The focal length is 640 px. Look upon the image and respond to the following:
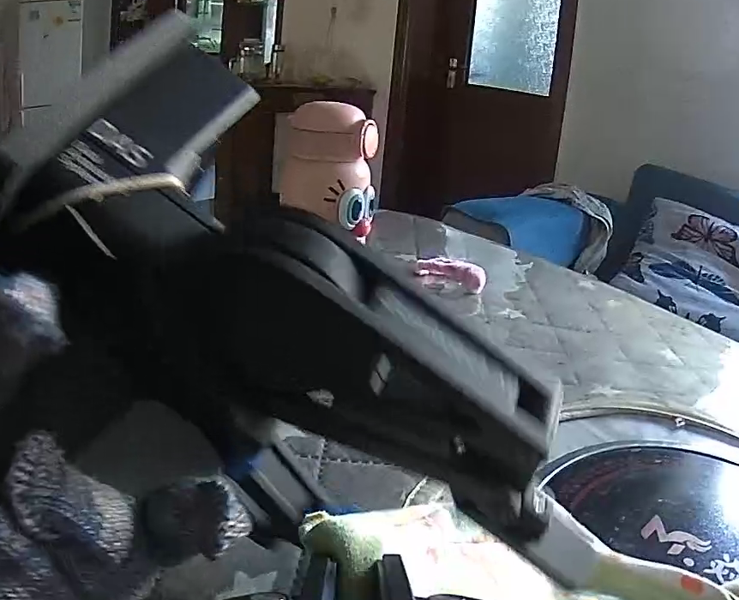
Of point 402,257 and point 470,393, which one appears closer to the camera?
point 470,393

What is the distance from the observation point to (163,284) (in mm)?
142

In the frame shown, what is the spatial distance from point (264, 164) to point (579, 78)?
173.5 cm

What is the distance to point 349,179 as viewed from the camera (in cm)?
57.3

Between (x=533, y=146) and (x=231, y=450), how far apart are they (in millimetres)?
2574

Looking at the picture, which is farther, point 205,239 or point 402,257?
point 402,257

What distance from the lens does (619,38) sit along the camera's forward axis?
196.8 cm

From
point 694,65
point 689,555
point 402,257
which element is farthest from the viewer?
point 694,65

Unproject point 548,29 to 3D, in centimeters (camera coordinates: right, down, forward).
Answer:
(75.3, -118.4, 249.5)

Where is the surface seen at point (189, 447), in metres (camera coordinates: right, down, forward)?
(-0.043, 0.034, 0.146)

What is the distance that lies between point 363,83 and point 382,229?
2.289m

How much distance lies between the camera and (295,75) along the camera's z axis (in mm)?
3146

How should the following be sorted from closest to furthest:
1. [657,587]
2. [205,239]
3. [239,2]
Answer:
[205,239] → [657,587] → [239,2]

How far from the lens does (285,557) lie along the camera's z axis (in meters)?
0.247

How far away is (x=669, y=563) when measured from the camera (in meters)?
0.263

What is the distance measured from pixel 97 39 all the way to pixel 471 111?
327.0 cm

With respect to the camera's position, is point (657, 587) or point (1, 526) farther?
point (657, 587)

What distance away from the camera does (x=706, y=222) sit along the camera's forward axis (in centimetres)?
167.8

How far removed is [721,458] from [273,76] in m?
3.023

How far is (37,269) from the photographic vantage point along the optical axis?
142 mm

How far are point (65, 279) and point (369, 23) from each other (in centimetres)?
293.3

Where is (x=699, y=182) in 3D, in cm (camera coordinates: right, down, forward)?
(101.6, -40.4, 177.9)

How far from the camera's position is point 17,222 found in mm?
136
